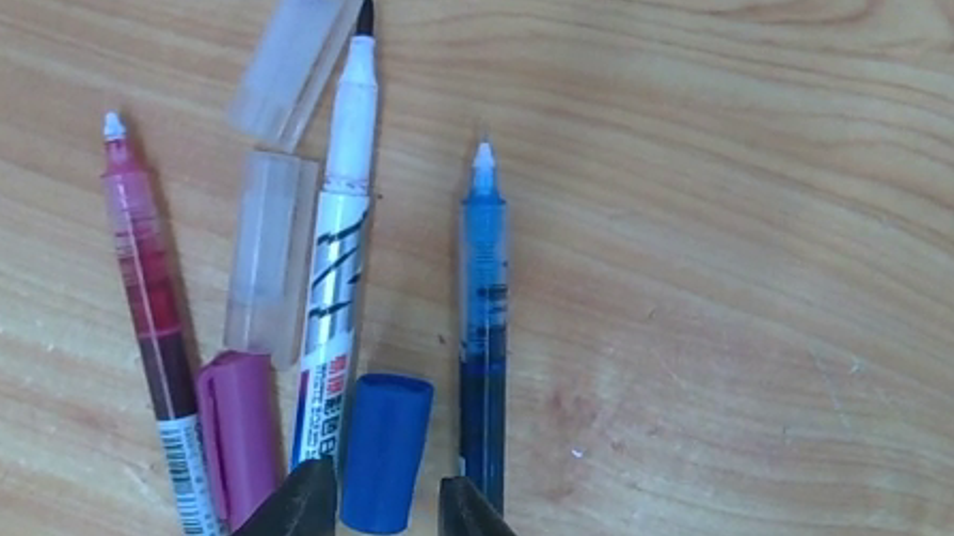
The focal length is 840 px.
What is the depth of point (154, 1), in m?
0.164
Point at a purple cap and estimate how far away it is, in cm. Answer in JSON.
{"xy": [233, 383], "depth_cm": 17.1}
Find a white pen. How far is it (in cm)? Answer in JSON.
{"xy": [342, 203], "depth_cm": 16.2}
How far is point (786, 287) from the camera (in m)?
0.169
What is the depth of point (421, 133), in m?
0.167
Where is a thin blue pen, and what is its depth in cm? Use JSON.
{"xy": [485, 235], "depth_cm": 16.2}
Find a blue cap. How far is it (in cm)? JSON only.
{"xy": [389, 421], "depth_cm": 16.8}
